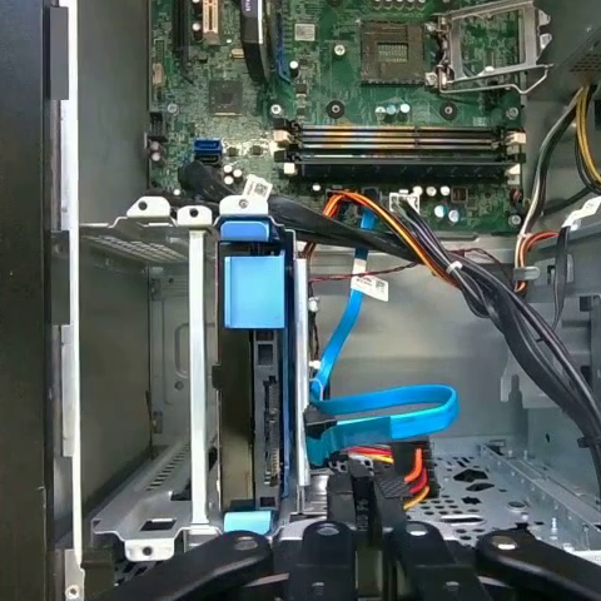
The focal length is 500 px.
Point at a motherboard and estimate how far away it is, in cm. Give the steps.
Location: (313, 97)
Endpoints: (152, 117), (521, 117)
Size in pixels = 521 - 152 = 369 px
Real size ≈ 24.0 cm
Depth = focal length × real size / size in pixels = 500 × 24.0 / 369 = 32.5 cm
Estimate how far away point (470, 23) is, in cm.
32.8
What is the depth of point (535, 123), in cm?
34.0
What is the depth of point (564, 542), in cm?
20.4
